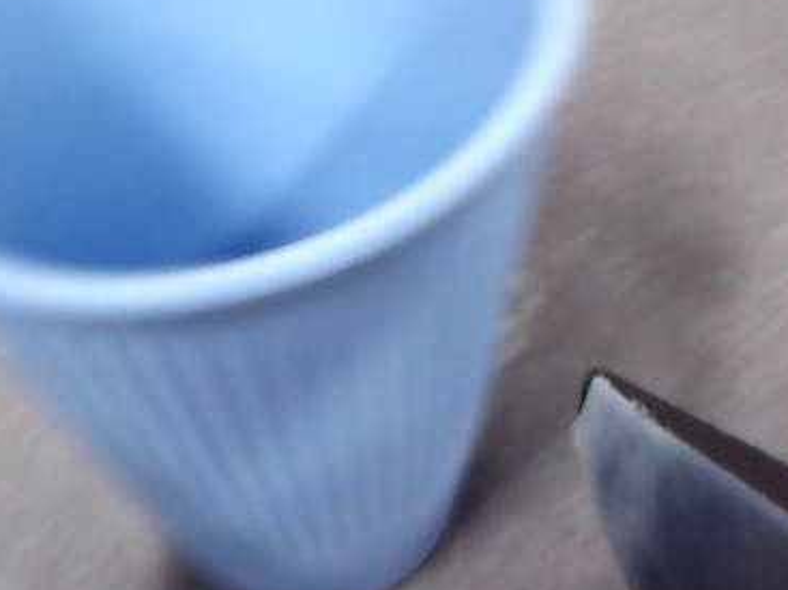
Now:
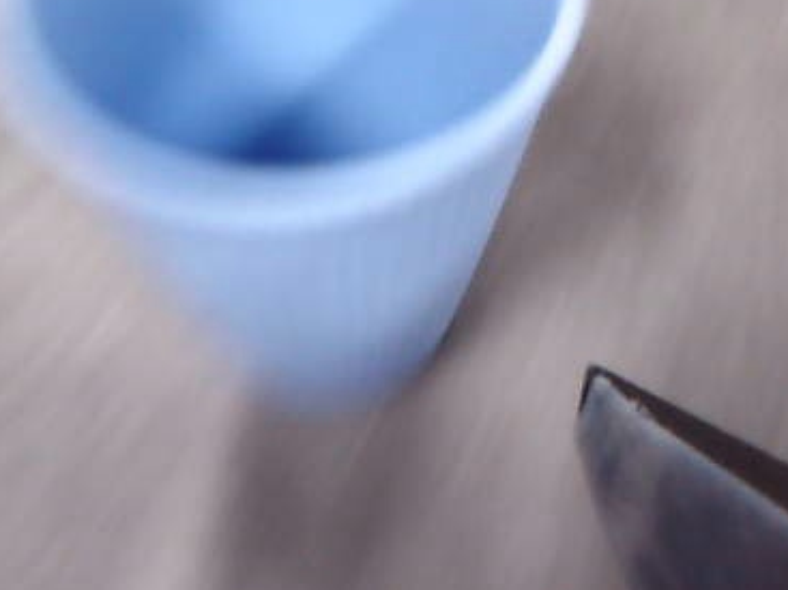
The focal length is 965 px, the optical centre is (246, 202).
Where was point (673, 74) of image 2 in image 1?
[709, 216]
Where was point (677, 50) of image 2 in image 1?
[712, 189]
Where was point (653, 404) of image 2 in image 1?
on the gripper
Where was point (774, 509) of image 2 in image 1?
on the gripper
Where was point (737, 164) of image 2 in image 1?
out of view
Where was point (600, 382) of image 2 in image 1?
on the gripper
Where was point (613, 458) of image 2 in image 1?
on the gripper
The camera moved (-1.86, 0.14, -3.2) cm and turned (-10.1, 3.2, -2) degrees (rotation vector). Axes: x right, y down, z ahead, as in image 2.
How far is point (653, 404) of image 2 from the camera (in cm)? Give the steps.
In image 1: it moves with the camera, so can't triangulate
Depth: about 11.8 cm
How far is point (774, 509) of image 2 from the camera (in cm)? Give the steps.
In image 1: it moves with the camera, so can't triangulate
Depth: about 9.3 cm
